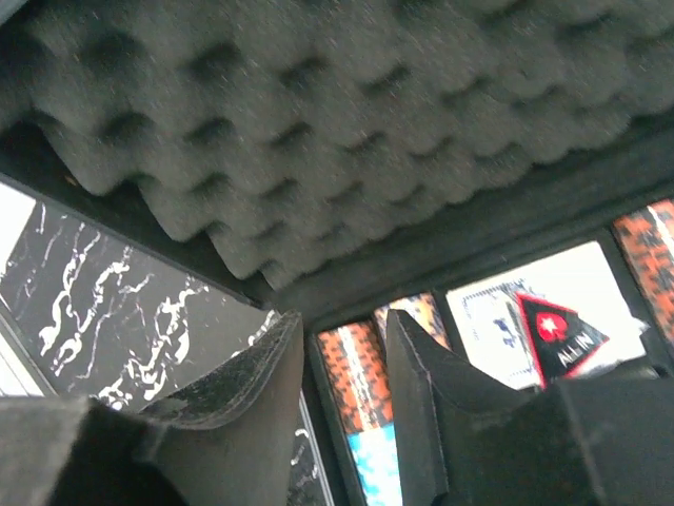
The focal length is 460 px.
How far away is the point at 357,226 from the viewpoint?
276mm

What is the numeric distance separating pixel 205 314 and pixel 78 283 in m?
0.18

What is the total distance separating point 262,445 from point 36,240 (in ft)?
1.80

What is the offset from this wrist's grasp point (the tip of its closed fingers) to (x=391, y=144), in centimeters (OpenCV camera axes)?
(2.6, -7.7, 9.2)

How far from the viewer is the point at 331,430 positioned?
0.999 feet

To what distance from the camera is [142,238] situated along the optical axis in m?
0.23

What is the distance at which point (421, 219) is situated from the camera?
27.2cm

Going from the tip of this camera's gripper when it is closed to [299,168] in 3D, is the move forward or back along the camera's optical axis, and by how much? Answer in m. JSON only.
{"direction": "forward", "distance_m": 0.100}

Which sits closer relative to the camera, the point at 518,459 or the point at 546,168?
the point at 518,459

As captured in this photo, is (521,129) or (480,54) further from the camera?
(521,129)

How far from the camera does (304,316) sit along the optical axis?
0.976 ft

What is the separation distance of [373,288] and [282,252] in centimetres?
6.1

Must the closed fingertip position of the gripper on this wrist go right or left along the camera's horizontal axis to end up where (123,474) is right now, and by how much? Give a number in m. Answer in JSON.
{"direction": "left", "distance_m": 0.023}

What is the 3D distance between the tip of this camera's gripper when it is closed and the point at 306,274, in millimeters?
151

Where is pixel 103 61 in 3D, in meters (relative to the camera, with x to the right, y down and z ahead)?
(-0.088, -0.072, 0.174)

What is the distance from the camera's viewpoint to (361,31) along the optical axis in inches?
7.86

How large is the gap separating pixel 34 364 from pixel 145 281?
19.0 centimetres

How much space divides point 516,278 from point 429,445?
0.21 metres

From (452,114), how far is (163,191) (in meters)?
0.15

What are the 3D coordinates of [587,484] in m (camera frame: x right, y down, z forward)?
(0.019, 0.018, 0.034)

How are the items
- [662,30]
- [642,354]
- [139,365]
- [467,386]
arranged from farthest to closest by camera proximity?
[139,365]
[642,354]
[662,30]
[467,386]

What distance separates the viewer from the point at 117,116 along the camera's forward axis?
189 mm

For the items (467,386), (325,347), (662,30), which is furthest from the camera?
(325,347)

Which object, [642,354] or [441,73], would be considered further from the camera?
[642,354]

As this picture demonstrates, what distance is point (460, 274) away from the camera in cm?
27.4

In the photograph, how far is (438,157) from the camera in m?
0.25

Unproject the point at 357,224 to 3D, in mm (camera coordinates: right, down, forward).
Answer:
(13, -17, 275)
